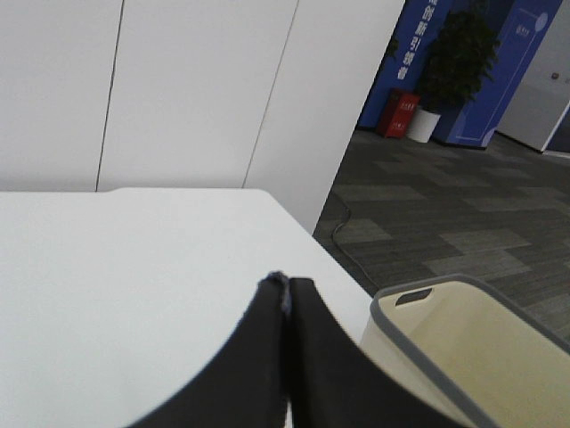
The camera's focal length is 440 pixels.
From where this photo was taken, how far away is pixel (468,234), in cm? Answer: In this image, the depth of pixel (468,234) is roughly 332.8 centimetres.
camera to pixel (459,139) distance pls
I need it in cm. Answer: The depth of pixel (459,139) is 570.7 centimetres.
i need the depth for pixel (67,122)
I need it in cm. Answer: The camera is separated from pixel (67,122) by 92.3 centimetres.
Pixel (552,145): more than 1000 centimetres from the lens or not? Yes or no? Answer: no
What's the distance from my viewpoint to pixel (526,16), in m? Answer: From the viewpoint of this photo, pixel (526,16) is 5.108 metres away.
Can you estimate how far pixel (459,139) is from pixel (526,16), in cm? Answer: The actual distance between pixel (526,16) and pixel (459,139) is close to 156.1 centimetres.
